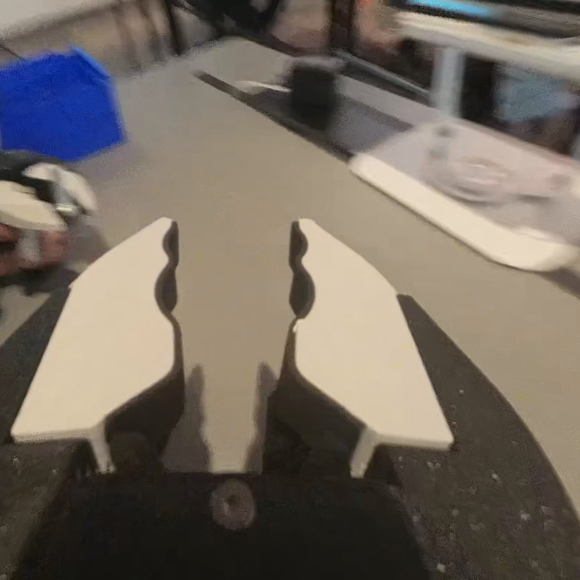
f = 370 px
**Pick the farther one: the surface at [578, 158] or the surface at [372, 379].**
surface at [578, 158]

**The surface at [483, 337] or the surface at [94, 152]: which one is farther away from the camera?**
surface at [94, 152]

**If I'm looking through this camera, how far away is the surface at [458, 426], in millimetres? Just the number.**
71

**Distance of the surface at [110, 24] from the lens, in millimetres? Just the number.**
3371

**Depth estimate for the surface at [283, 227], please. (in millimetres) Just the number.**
405

